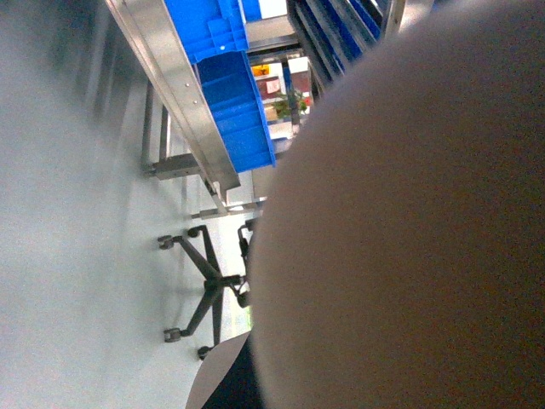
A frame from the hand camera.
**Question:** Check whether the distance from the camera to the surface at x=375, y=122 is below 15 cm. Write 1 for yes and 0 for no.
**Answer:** 1

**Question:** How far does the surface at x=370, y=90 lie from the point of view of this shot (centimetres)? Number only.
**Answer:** 7

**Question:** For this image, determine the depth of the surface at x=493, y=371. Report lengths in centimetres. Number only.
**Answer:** 5

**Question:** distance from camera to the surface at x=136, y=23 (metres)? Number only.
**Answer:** 0.70

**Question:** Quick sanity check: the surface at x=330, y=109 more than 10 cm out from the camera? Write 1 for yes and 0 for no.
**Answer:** 0

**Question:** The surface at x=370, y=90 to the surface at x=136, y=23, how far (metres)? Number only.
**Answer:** 0.78

